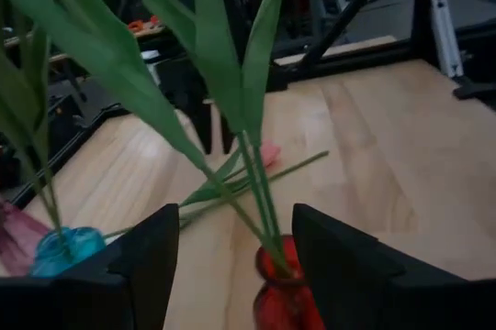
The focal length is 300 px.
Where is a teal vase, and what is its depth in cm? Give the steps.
Pixel: (84, 241)
Opposite edges: (33, 264), (97, 229)
Size in pixels = √((97 - 33)² + (264 - 229)²) = 73 px
True size ≈ 6.4 cm
Distance from the camera = focal length · true size / size in pixels = 300 · 6.4 / 73 = 26.3 cm
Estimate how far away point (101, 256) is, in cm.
6.6
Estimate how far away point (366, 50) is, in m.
0.631
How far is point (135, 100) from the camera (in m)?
0.141
